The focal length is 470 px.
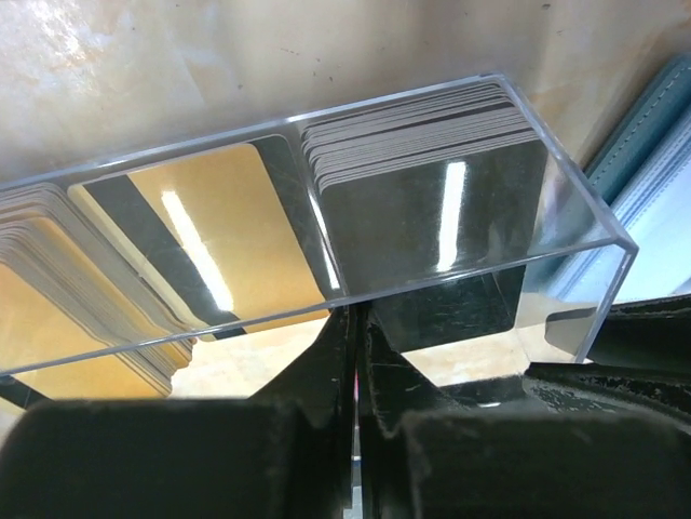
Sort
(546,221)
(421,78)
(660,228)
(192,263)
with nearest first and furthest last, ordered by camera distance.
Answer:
(546,221) < (421,78) < (192,263) < (660,228)

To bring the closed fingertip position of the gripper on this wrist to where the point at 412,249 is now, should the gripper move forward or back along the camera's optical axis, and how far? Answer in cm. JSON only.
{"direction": "back", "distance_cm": 4.0}

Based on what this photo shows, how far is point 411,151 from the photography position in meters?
0.110

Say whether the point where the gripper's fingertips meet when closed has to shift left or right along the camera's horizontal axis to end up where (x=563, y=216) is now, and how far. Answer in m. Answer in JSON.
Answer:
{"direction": "right", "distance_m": 0.042}

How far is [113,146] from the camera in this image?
0.411ft

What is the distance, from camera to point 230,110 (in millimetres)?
122

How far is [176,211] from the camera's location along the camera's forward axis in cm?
13.3

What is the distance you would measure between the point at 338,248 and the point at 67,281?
77 millimetres

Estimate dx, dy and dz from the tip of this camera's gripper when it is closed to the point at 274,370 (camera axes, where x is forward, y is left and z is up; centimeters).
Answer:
(8.0, 3.8, -3.5)

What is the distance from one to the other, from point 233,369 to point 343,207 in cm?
13.9

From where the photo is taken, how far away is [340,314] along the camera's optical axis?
5.23 inches

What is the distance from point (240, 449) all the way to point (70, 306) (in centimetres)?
12.2

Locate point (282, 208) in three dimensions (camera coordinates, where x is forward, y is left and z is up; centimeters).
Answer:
(13.2, 1.8, 1.4)

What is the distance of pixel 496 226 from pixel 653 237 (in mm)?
99

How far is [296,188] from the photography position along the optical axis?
0.129 m

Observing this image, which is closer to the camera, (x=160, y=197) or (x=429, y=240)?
(x=429, y=240)

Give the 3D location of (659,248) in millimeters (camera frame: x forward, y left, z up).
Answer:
(172, -118, 4)

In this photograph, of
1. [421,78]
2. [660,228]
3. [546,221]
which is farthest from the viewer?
[660,228]

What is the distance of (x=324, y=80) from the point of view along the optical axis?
0.118 m

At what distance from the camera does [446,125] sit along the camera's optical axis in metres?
0.112

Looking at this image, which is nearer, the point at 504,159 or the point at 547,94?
the point at 504,159

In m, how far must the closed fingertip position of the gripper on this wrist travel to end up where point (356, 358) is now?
0.049

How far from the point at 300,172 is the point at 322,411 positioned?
7.1cm

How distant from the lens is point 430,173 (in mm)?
107

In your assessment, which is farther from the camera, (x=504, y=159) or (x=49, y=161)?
(x=49, y=161)

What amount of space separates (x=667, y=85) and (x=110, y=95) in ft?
0.479

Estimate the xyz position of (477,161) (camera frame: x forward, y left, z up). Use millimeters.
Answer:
(105, -30, 22)
